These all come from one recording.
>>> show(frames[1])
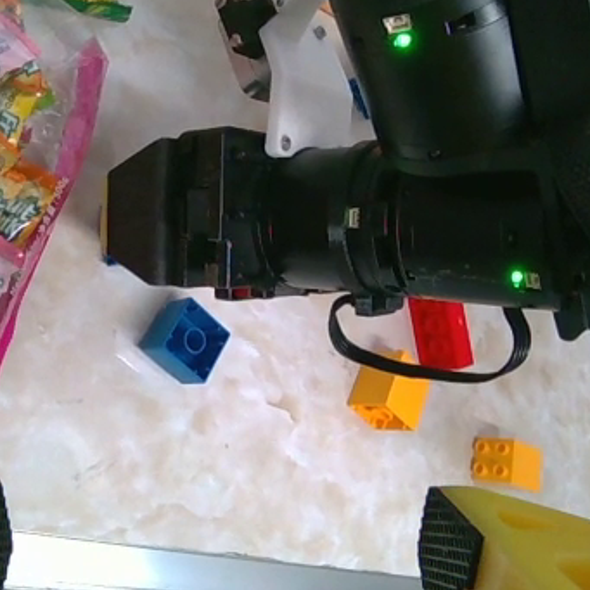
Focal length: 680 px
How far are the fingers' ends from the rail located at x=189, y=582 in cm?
28.0 cm
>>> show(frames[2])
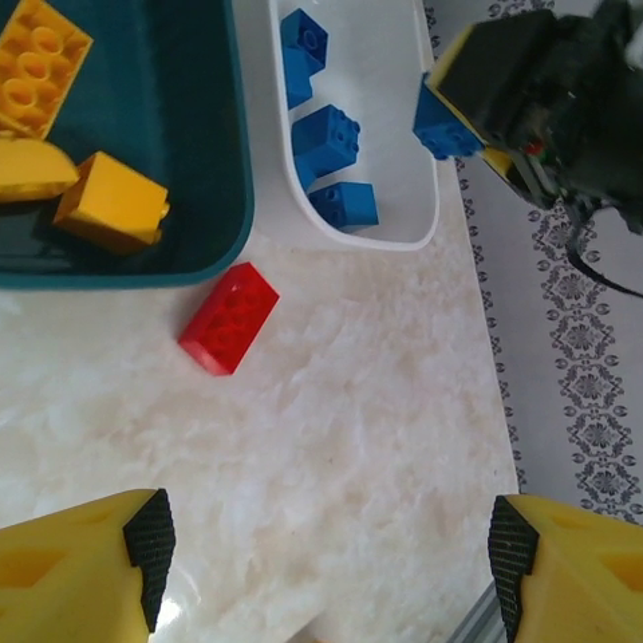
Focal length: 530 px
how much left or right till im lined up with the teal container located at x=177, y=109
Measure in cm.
left by 8.9 cm
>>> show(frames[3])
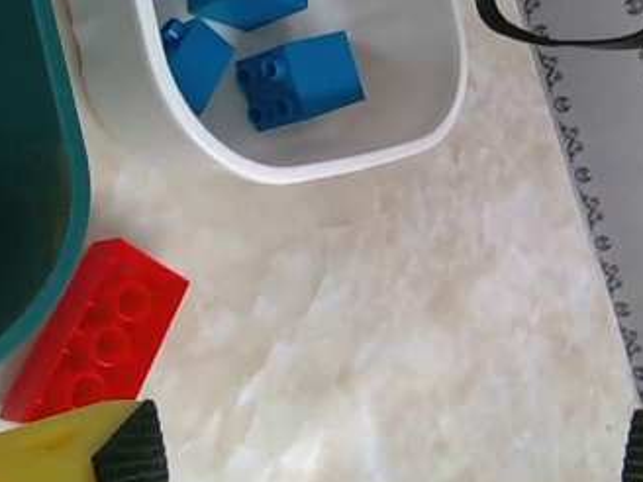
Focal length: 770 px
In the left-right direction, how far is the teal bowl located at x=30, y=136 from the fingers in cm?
left by 10.3 cm
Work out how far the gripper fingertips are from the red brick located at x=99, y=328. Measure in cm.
18.3 cm
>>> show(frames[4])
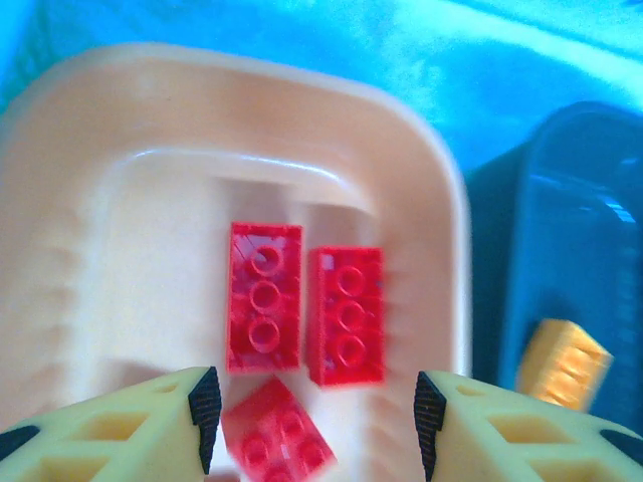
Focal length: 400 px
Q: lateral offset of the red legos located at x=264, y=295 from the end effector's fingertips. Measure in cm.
left by 2.3 cm
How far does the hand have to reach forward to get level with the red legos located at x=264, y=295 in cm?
7.4 cm
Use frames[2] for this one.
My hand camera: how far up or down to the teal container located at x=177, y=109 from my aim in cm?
up by 5.2 cm
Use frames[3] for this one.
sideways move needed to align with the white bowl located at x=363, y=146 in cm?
left by 1.2 cm
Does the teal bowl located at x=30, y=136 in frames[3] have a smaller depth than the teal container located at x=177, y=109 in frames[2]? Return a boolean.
true
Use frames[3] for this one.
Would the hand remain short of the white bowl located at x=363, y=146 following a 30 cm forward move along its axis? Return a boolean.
false
